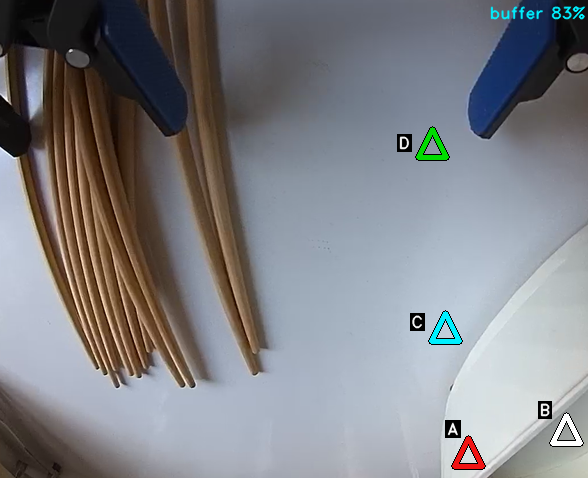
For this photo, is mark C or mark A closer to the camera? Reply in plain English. I'd say mark A.
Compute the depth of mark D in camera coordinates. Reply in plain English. Approximately 125 mm.
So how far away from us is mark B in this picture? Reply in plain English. That's 173 mm.
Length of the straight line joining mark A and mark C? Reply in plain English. About 67 mm, straight-line.
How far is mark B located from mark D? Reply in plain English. approx 240 mm
